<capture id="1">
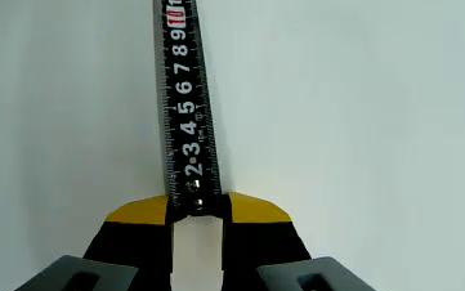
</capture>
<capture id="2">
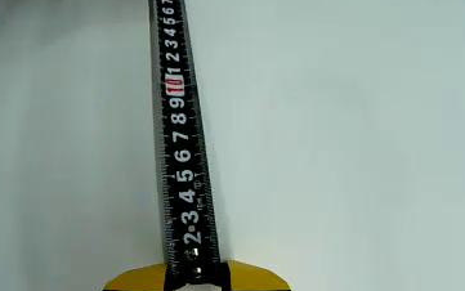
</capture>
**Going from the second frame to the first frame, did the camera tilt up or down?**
down

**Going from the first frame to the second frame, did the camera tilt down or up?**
up

